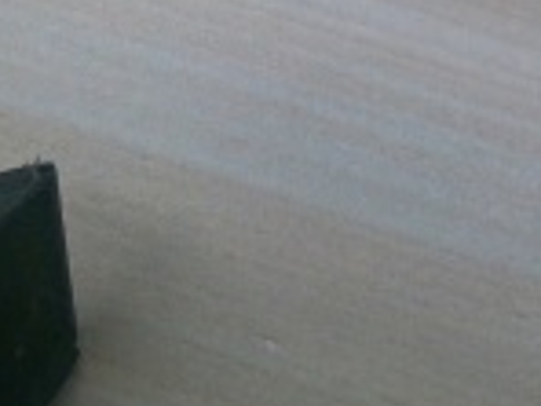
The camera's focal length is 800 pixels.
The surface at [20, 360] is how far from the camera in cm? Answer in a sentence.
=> The camera is separated from the surface at [20, 360] by 7.7 centimetres.
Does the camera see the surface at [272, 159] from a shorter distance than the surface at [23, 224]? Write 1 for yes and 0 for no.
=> 0
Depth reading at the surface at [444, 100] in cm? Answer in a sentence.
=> Seen from the camera, the surface at [444, 100] lies at a depth of 11.0 centimetres.
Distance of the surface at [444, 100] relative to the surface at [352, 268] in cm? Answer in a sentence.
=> The surface at [352, 268] and the surface at [444, 100] are 2.8 centimetres apart.
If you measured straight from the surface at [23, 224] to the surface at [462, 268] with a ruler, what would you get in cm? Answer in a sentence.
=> The 3D distance between the surface at [23, 224] and the surface at [462, 268] comes to 5.3 centimetres.
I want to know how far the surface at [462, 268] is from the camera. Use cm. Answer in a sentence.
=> The surface at [462, 268] has a depth from the camera of 10.0 centimetres.
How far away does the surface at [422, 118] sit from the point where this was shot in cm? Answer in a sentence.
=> The estimated depth of the surface at [422, 118] from the camera is 10.9 centimetres.
